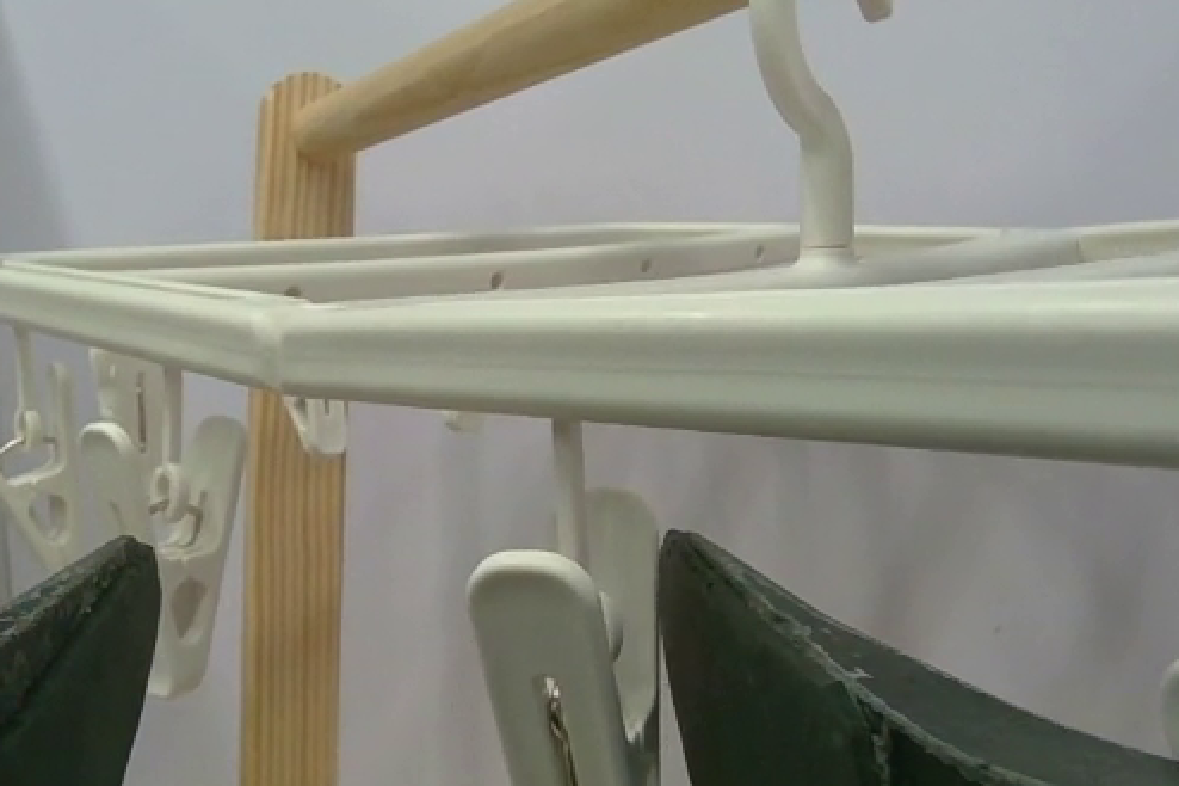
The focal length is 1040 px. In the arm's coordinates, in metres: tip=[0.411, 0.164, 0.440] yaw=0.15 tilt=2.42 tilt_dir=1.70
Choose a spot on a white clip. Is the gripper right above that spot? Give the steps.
White clip: at (559, 622)
Where the gripper would land: (409, 555)
Error right in the image ≈ 0.020 m
Error up in the image ≈ -0.016 m
Image right, in the arm's axes = (cos(yaw), sin(yaw)) = (cos(0.15), sin(0.15)) = (0.989, 0.149)
Image up, in the arm's axes = (-sin(yaw), cos(yaw)) = (-0.149, 0.989)
Move = error right × image right + error up × image up = 0.020 × (0.989, 0.149) + (-0.016) × (-0.149, 0.989) = (0.022, -0.013) m
Goal = tip + move = (0.411, 0.164) + (0.022, -0.013) = (0.433, 0.151) m
Distance to move = √(0.022² + (-0.013)²) = 0.026 m
Lined up (within 0.02 m)? 0.026 ≥ 0.02, so no
